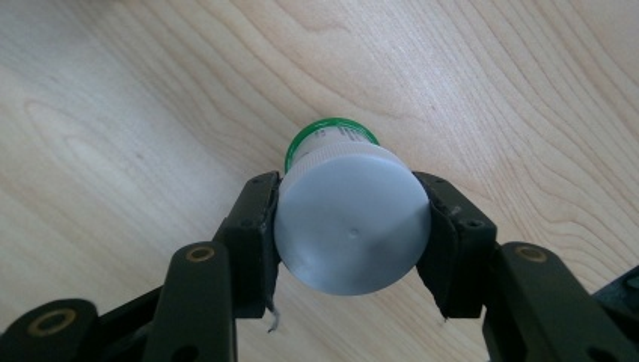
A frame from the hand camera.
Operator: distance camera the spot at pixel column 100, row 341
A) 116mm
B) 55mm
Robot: B
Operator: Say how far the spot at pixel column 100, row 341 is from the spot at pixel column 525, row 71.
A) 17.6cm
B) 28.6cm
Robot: A
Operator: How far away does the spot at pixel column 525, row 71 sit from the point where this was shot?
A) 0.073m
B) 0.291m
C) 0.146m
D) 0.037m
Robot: C
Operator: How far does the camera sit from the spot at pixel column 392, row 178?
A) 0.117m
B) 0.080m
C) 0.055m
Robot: B
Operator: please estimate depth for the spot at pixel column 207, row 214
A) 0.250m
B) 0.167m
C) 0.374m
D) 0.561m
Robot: B
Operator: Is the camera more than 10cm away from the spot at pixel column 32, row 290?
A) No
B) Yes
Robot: B
